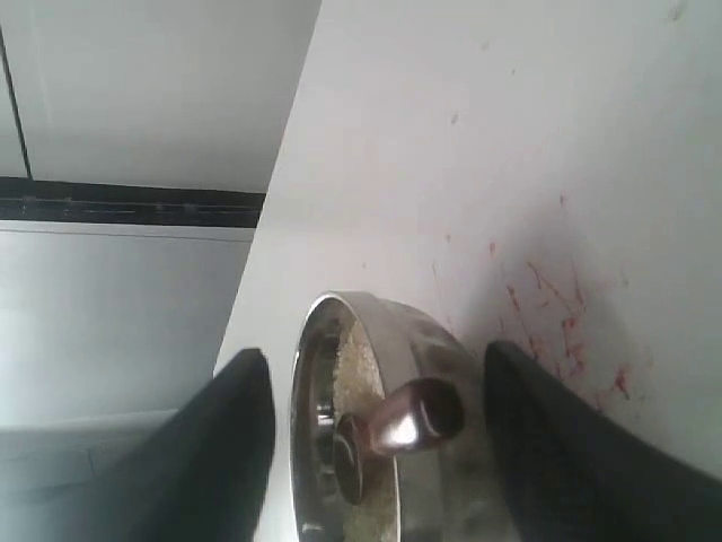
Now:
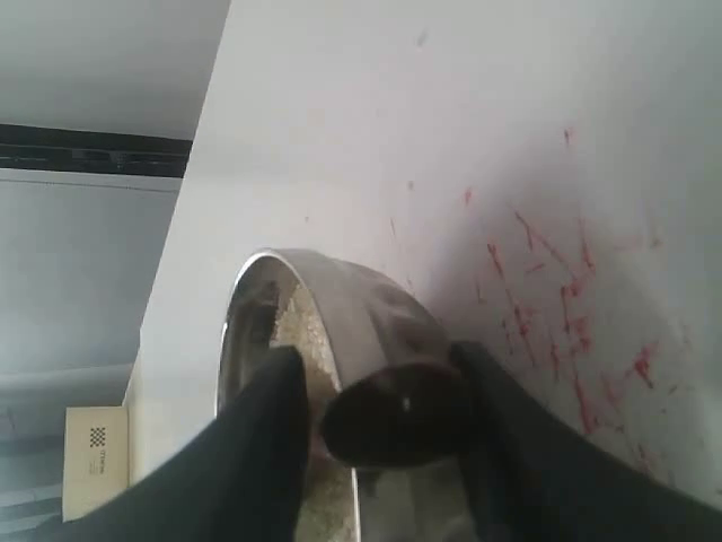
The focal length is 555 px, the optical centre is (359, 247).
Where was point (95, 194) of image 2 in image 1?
[174, 244]
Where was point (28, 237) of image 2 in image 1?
[115, 284]
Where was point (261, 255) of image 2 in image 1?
[326, 297]
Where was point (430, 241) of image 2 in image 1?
[464, 284]
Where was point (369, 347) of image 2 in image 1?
[407, 366]
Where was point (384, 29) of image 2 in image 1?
[424, 111]
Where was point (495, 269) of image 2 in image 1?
[514, 307]
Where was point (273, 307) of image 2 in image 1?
[336, 340]
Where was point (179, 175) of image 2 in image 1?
[251, 225]
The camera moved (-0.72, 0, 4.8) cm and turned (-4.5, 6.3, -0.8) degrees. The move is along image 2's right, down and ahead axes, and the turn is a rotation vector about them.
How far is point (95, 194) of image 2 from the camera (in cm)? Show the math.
In image 1: (174, 244)
Lens distortion: small
With the camera's turn undone = (174, 244) rotated by (4.5, -6.3, 0.8) degrees = (103, 196)
Parallax in x = 103 − 95 = 8 px, too small to triangulate
Estimated depth ≈ 121.3 cm
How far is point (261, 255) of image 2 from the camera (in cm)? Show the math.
In image 1: (326, 297)
Lens distortion: small
With the camera's turn undone = (326, 297) rotated by (4.5, -6.3, 0.8) degrees = (264, 253)
Parallax in x = 264 − 261 = 3 px, too small to triangulate
Estimated depth ≈ 18.8 cm
